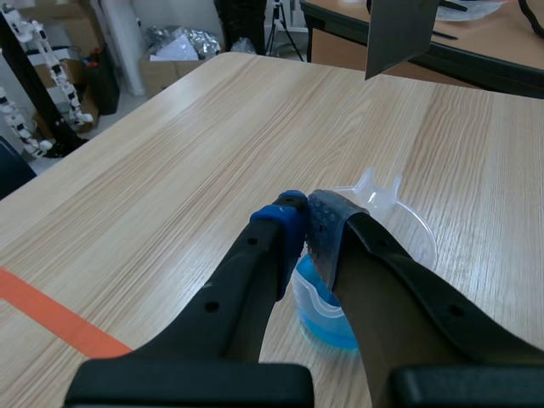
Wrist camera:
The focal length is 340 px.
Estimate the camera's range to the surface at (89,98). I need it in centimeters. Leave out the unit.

190.4

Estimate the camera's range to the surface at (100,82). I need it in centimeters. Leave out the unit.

192.2

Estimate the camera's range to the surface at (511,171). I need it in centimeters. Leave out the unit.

37.1

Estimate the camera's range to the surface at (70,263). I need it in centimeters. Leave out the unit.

30.9

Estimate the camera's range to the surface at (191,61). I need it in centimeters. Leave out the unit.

195.7

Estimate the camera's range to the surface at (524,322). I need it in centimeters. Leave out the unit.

24.9

